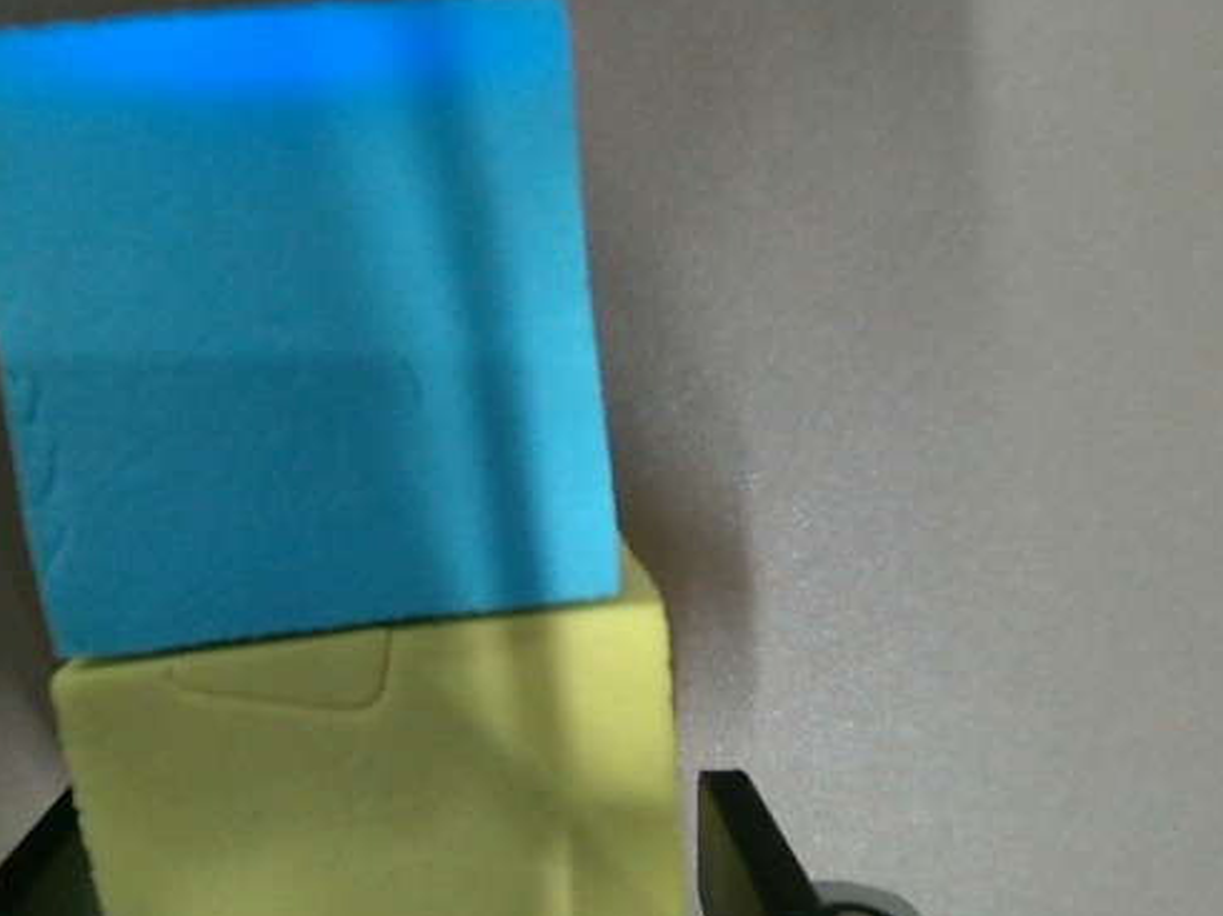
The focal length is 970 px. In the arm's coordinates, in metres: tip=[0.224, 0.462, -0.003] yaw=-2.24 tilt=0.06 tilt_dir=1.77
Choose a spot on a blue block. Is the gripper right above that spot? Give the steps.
Blue block: at (281, 236)
Going straight down, the gripper lands at: (414, 786)
Offset right in the image ≈ -0.005 m
Offset up in the image ≈ 0.089 m
Image right, in the arm's axes = (cos(yaw), sin(yaw)) = (cos(-2.24), sin(-2.24)) = (-0.620, -0.784)
Image up, in the arm's axes = (-sin(yaw), cos(yaw)) = (0.784, -0.620)
Move = offset right * image right + offset up * image up = -0.005 * (-0.620, -0.784) + 0.089 * (0.784, -0.620) = (0.073, -0.051) m
Goal = tip + move = (0.224, 0.462) + (0.073, -0.051) = (0.297, 0.411) m
Distance to move = sqrt(0.073^2 + (-0.051)^2) = 0.089 m
Lined up (within 0.02 m)? 0.089 >= 0.02, so no
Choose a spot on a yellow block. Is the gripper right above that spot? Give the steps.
Yellow block: at (381, 829)
Going straight down, the gripper lands at: (414, 786)
Offset right in the image ≈ 0.002 m
Offset up in the image ≈ 0.027 m, after correcting for the viewing angle (in raw pixels, the point is below the landing spot)
Image right, in the arm's axes = (cos(yaw), sin(yaw)) = (cos(-2.24), sin(-2.24)) = (-0.620, -0.784)
Image up, in the arm's axes = (-sin(yaw), cos(yaw)) = (0.784, -0.620)
Move = offset right * image right + offset up * image up = 0.002 * (-0.620, -0.784) + 0.027 * (0.784, -0.620) = (0.020, -0.018) m
Goal = tip + move = (0.224, 0.462) + (0.020, -0.018) = (0.244, 0.444) m
Distance to move = sqrt(0.020^2 + (-0.018)^2) = 0.027 m
Lined up (within 0.02 m)? 0.027 >= 0.02, so no
